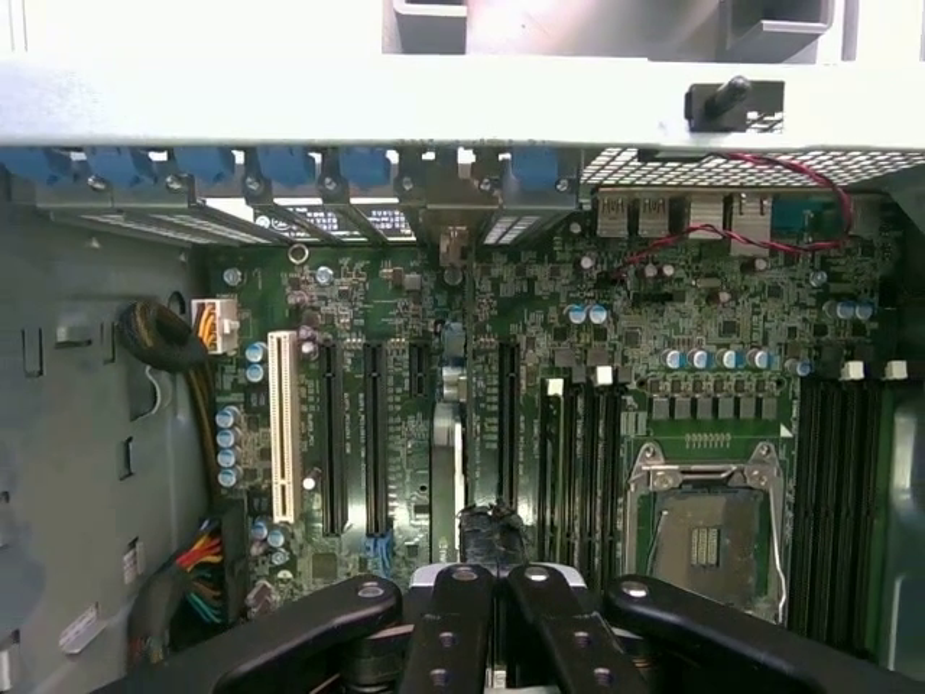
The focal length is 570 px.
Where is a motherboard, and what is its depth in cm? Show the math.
Position in the image: (402, 389)
Edges: (220, 426), (804, 410)
Apparent size = √((804 - 220)² + (426 - 410)²) = 584 px
Physical size ≈ 27.2 cm
Depth = focal length · physical size / apparent size = 570 · 27.2 / 584 = 26.5 cm
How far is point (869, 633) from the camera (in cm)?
27.8
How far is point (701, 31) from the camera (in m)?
0.27
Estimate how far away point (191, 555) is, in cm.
22.7
